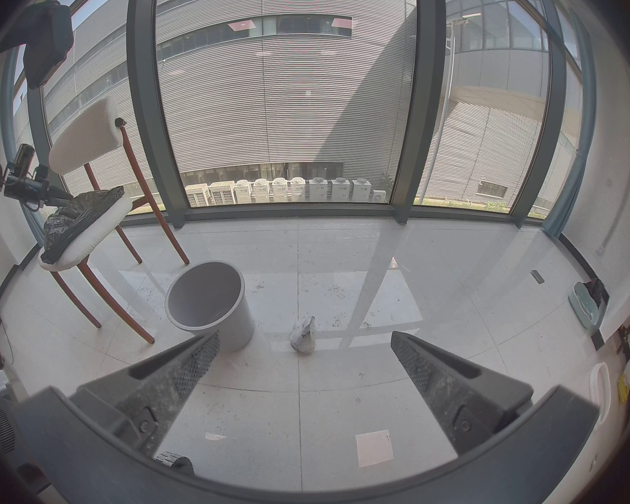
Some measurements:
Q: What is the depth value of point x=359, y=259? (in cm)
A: 88.2 centimeters
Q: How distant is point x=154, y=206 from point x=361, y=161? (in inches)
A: 43.1 inches
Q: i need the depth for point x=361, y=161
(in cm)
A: 102.0 centimeters
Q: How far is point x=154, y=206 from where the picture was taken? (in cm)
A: 58.4 centimeters
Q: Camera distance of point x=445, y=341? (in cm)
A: 56.9 centimeters
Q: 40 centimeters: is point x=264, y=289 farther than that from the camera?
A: yes
